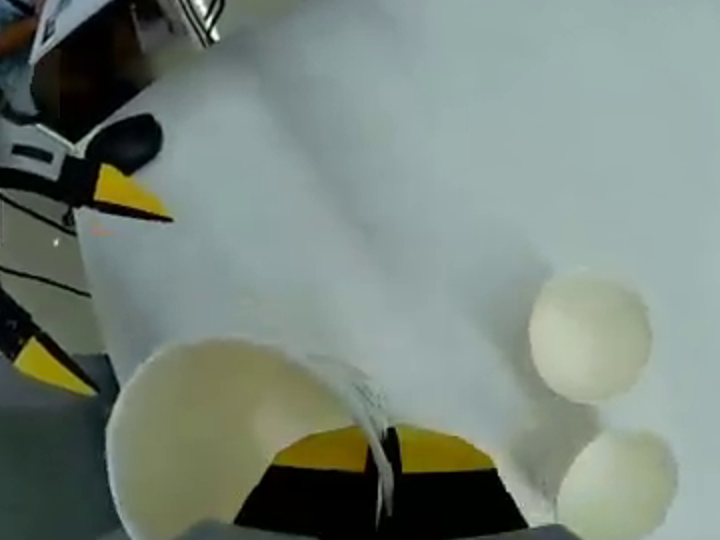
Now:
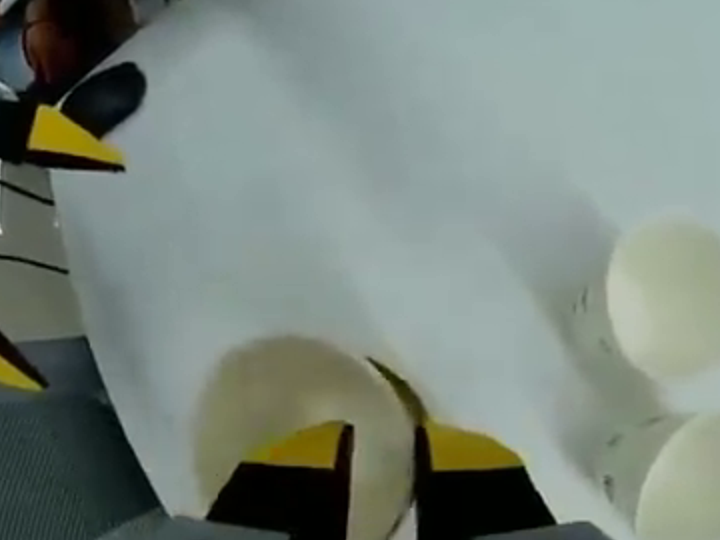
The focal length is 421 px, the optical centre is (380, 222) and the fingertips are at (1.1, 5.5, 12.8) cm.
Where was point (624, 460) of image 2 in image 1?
[552, 468]
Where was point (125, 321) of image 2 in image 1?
[150, 343]
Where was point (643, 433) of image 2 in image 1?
[566, 445]
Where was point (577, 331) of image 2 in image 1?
[523, 359]
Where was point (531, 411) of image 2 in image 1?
[482, 424]
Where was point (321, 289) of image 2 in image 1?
[310, 322]
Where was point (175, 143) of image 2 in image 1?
[190, 188]
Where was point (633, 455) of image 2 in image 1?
[557, 464]
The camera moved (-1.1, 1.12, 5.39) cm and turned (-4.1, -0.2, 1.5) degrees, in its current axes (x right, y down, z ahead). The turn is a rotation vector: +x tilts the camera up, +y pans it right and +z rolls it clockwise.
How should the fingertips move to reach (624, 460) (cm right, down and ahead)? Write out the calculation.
In image 1: (552, 468)
Lens distortion: too large to triangulate
Depth ~ 14.4 cm
Right of the camera ~ 11.0 cm
Down from the camera ~ 10.7 cm
From the fingertips = (right, down, depth) - fingertips = (11.0, 10.7, 14.4) - (1.1, 5.5, 12.8) = (9.9, 5.2, 1.6) cm
Is that point where the fingertips would close? no
